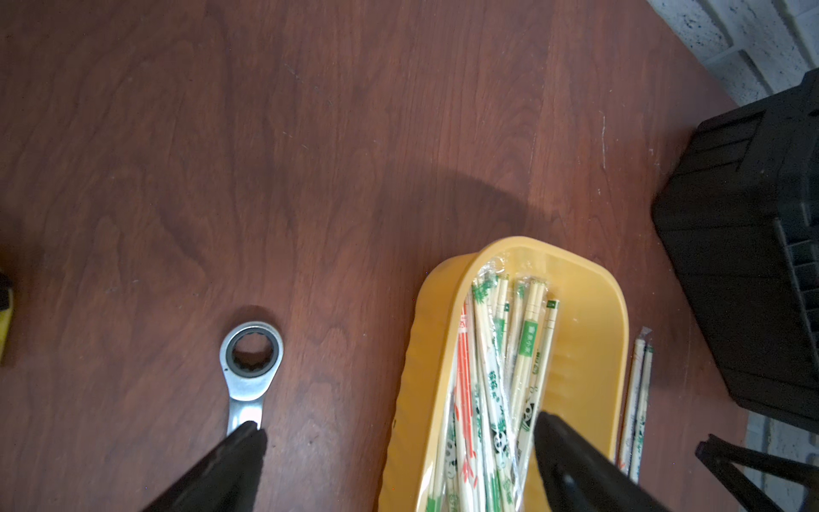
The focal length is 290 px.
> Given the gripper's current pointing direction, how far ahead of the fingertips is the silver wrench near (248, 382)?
In the pointing direction, the distance still to close between the jaws and the silver wrench near (248, 382) is 1.9 inches.
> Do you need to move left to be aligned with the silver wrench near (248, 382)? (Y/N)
Y
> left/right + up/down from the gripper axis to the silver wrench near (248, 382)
Aligning the claw with the silver wrench near (248, 382) in the gripper's own frame takes 3.3 inches left and 1.5 inches down.
